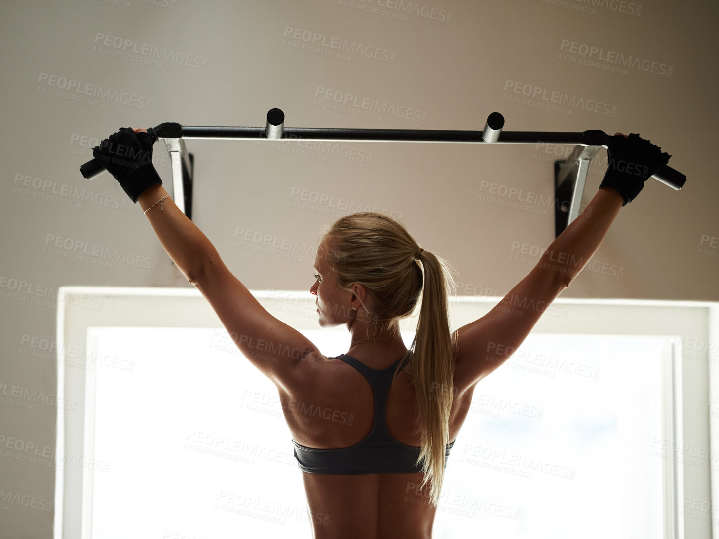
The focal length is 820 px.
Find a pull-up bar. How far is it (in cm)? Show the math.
Location: (491, 133)
Opposite edges: (85, 163), (683, 176)
Size in the image = sqrt((683 - 85)**2 + (176 - 163)**2) = 598 px
Real size ~ 116.8 cm
Distance from the camera = focal length * real size / size in the image = 820 * 116.8 / 598 = 160.2 cm
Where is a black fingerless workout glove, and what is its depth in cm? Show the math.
Location: (129, 160)
Opposite edges: (113, 133), (146, 189)
Size in the image = sqrt((146 - 113)**2 + (189 - 133)**2) = 65 px
Real size ~ 11.7 cm
Distance from the camera = focal length * real size / size in the image = 820 * 11.7 / 65 = 147.6 cm
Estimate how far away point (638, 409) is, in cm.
207.8
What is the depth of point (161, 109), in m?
1.940
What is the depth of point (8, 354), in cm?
186.2
